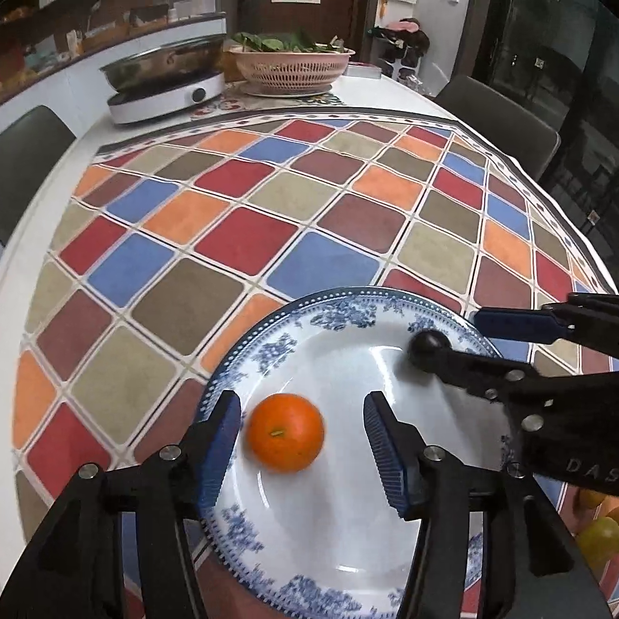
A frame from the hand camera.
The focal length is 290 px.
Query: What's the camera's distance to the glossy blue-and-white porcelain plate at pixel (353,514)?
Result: 13.7 cm
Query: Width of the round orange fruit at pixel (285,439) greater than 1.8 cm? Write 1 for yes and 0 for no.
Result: 1
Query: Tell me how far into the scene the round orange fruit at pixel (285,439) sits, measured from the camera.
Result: 13.1 cm
